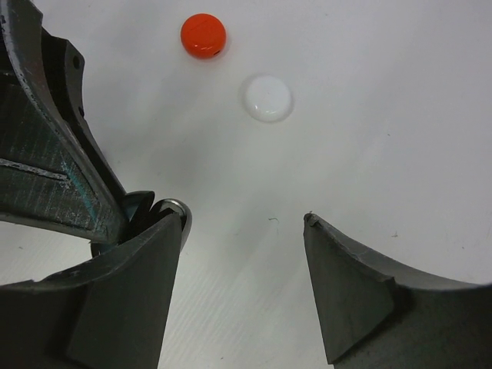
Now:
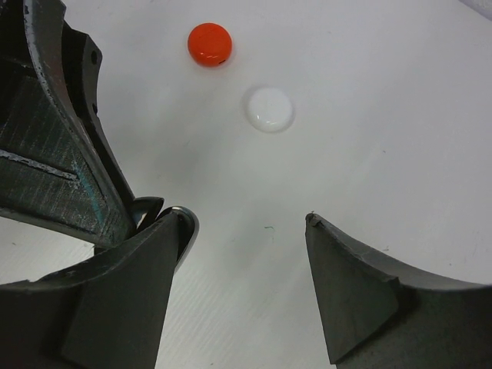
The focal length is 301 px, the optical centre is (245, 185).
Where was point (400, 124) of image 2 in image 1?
[403, 106]
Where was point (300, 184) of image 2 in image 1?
[303, 173]
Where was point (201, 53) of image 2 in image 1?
[195, 45]
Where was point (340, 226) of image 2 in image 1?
[346, 214]
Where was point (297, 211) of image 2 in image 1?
[299, 201]
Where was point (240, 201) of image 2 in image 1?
[242, 194]
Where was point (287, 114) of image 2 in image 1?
[286, 102]
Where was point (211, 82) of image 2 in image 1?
[206, 74]
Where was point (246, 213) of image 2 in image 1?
[249, 205]
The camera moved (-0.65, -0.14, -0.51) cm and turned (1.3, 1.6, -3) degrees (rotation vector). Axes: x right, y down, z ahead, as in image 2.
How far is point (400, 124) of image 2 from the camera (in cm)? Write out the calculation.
Match in image 1: (403, 106)
Lens distortion: small
Without the rotation = (403, 106) rotated by (-1.3, -1.6, 3) degrees = (395, 122)
Parallax in x = 395 − 400 = -5 px, too small to triangulate
Depth ≈ 34.3 cm
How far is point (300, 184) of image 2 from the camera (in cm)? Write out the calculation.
Match in image 1: (303, 173)
Lens distortion: small
Without the rotation = (303, 173) rotated by (-1.3, -1.6, 3) degrees = (295, 183)
Parallax in x = 295 − 300 = -5 px, too small to triangulate
Depth ≈ 31.7 cm
